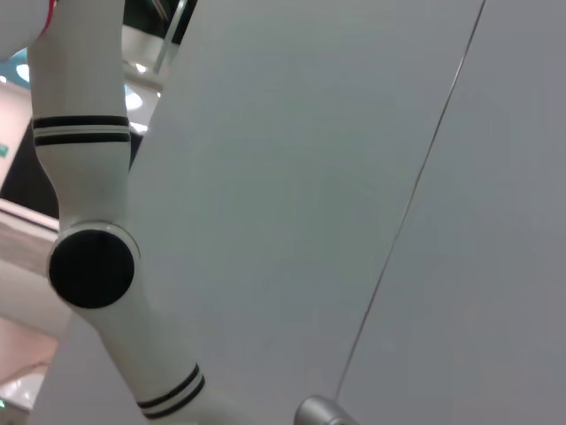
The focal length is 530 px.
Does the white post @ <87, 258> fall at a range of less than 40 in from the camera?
yes

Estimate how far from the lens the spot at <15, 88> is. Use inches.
221.8 in

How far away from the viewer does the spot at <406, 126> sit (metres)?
0.754 m

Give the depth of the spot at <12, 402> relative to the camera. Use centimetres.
194.0 cm

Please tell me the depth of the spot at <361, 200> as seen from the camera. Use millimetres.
746 mm

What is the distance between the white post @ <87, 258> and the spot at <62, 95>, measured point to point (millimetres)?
112 mm

